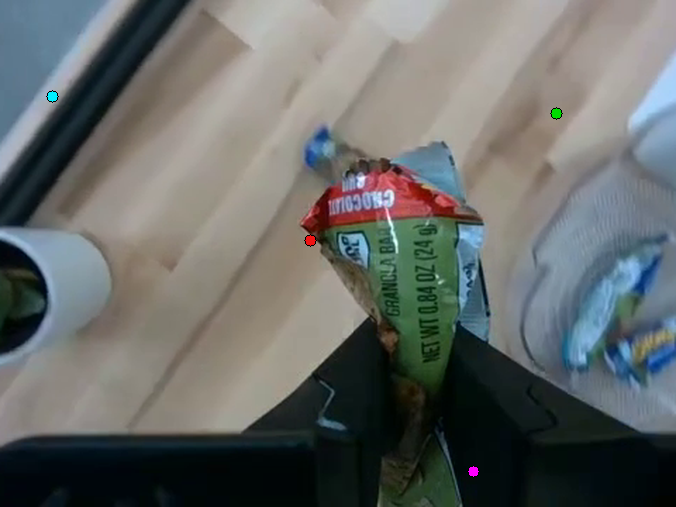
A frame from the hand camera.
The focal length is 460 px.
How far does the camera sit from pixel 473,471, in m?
0.074 m
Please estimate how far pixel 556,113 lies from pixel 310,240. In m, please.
0.211 m
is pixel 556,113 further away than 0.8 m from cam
no
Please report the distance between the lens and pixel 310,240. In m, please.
0.336 m
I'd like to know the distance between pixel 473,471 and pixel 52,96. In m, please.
0.344 m
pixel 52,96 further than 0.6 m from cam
no
